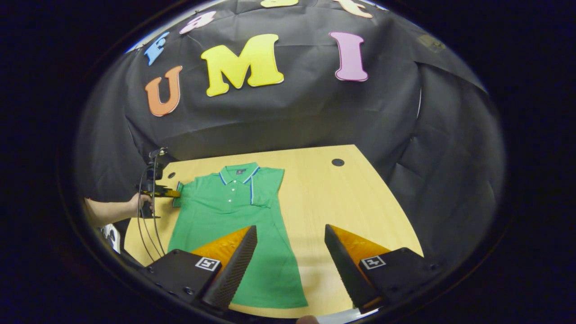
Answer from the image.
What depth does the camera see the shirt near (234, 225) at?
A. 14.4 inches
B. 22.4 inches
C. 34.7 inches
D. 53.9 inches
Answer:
A
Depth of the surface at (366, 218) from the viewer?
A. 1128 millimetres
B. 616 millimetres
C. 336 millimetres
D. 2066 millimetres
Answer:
C
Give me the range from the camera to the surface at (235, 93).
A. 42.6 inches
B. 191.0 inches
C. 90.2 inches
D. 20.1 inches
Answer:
D
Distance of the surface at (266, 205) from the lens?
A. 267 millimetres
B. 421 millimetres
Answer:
B
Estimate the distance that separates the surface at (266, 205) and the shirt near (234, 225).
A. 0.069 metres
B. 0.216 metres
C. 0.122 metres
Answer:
C
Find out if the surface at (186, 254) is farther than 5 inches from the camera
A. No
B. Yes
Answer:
A
